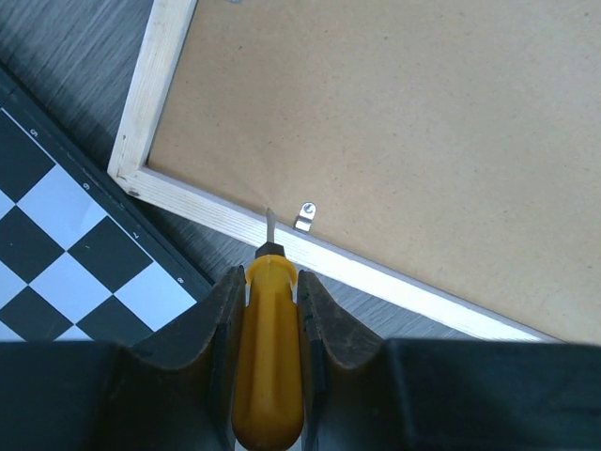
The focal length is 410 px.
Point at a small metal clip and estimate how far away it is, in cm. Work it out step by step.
Position in the image: (304, 218)
Edge pixels: (300, 230), (311, 202)
Size in pixels = √((311 - 300)² + (230 - 202)²) = 30 px
Actual size ≈ 1.7 cm
Depth = focal length × actual size / size in pixels = 410 × 1.7 / 30 = 23.2 cm
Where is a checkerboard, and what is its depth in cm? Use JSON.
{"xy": [17, 249], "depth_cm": 22.5}
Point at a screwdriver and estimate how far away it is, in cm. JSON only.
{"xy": [277, 315], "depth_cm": 10.0}
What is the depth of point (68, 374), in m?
0.032
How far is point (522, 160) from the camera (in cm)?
20.5
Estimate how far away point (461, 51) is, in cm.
18.7
